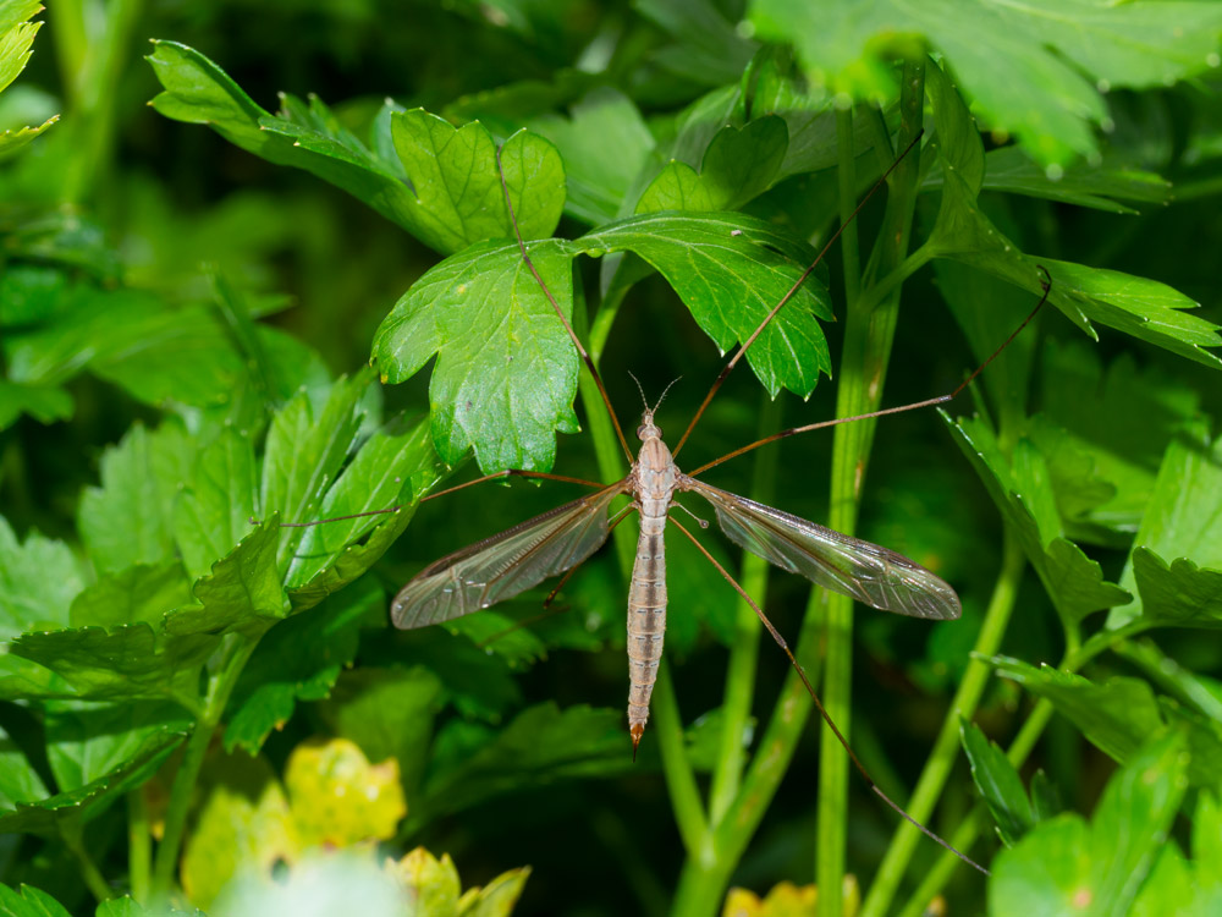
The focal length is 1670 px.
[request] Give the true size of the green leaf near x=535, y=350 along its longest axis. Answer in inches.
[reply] 1.3in
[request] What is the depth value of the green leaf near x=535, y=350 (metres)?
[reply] 0.118m
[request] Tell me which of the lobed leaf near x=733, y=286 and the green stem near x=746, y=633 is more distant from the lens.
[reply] The green stem
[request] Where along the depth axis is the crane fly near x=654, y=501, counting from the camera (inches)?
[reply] 6.0in
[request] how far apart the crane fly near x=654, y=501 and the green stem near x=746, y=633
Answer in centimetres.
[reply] 1.6cm
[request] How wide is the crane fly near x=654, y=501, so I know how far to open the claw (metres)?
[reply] 0.045m
